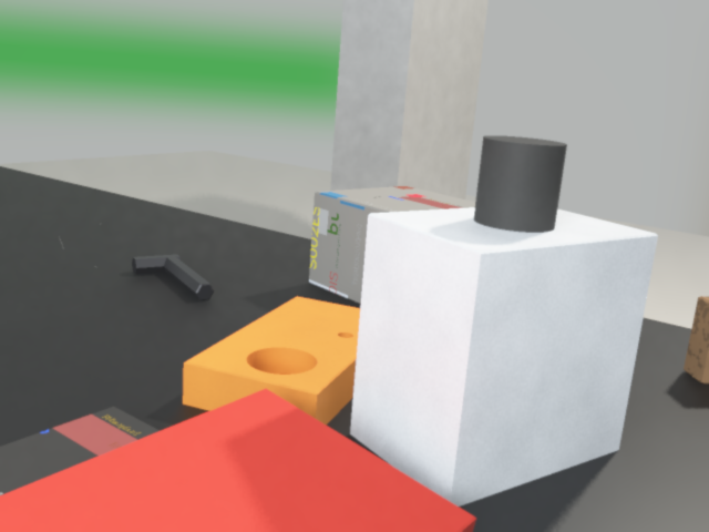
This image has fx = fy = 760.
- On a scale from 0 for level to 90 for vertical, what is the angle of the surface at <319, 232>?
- 90°
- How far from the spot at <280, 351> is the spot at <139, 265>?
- 15 centimeters
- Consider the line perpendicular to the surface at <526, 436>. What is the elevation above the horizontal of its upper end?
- 0°
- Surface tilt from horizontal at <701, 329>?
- 90°
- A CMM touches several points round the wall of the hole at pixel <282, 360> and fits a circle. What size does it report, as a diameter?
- 2 centimeters
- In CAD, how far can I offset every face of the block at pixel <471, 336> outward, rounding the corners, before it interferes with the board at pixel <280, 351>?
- 1 centimeter
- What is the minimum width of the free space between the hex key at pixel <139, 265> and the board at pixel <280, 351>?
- 5 centimeters
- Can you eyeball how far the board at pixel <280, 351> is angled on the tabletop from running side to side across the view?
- 69°
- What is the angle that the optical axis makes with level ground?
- 15°
